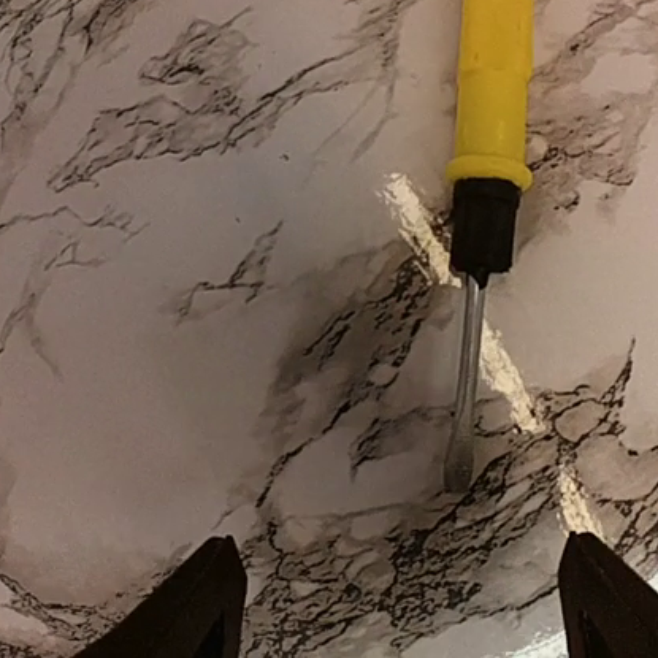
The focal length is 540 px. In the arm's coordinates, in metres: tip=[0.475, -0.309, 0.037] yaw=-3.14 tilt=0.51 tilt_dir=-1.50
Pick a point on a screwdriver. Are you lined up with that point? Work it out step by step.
Screwdriver: pixel (489, 173)
Spot straight below the gripper: (406, 519)
Offset right in the image ≈ 0.020 m
Offset up in the image ≈ 0.077 m
Image right, in the arm's axes = (cos(yaw), sin(yaw)) = (cos(-3.14), sin(-3.14)) = (-1.000, -0.002)
Image up, in the arm's axes = (-sin(yaw), cos(yaw)) = (0.002, -1.000)
Move = offset right × image right + offset up × image up = 0.020 × (-1.000, -0.002) + 0.077 × (0.002, -1.000) = (-0.020, -0.077) m
Goal = tip + move = (0.475, -0.309) + (-0.020, -0.077) = (0.455, -0.386) m
Length of the move = √((-0.020)² + (-0.077)²) = 0.080 m
Lined up (within 0.02 m)? 0.080 ≥ 0.02, so no
